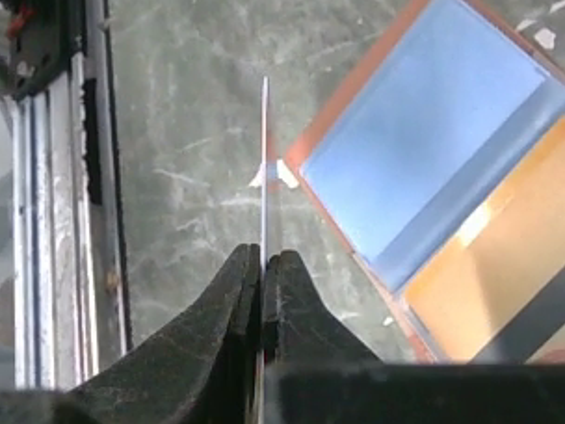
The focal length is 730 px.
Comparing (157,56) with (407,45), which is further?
(157,56)

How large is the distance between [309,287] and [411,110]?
167 mm

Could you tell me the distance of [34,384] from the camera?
449mm

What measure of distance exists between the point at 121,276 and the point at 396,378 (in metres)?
0.398

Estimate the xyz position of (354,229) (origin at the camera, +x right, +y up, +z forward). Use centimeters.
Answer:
(2.8, -0.7, 28.6)

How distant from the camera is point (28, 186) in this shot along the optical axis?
503 mm

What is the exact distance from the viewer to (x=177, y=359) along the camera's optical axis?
0.296 ft

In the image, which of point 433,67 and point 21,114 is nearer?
point 433,67

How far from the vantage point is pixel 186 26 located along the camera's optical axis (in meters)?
0.407

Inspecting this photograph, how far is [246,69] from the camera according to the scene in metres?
0.364

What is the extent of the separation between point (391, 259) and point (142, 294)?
0.558 ft

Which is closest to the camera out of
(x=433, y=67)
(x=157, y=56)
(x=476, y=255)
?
(x=476, y=255)

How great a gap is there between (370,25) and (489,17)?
2.37 inches

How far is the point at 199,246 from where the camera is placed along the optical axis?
14.45 inches

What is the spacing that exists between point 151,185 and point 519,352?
23.5cm

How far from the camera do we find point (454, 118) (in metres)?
0.261

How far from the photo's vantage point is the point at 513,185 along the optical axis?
242 millimetres

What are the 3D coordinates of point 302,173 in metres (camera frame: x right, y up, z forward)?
(0.008, 0.016, 0.310)

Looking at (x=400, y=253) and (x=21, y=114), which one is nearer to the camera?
(x=400, y=253)

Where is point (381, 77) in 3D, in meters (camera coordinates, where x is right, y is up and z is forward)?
(0.040, 0.054, 0.288)

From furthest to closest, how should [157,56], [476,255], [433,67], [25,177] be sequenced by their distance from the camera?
[25,177]
[157,56]
[433,67]
[476,255]

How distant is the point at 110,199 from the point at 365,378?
42.8 centimetres

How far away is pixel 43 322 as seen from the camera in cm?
46.1
